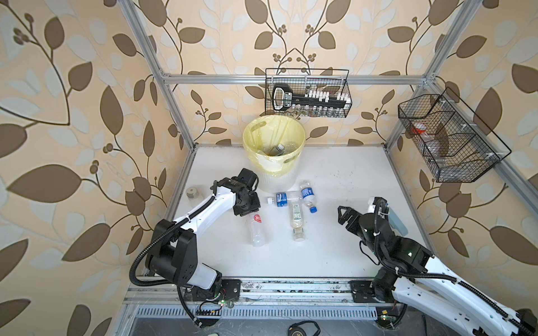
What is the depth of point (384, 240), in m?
0.530
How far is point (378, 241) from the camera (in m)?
0.542
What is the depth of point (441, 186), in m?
0.872
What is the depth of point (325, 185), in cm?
105.3
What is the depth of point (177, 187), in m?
1.105
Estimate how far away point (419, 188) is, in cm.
100.1
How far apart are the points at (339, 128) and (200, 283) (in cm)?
98.4
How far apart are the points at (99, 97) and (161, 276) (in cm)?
57.5
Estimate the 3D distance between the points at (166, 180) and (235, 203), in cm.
58.1
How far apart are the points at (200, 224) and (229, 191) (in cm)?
14.0
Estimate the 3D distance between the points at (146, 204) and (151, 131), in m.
0.316
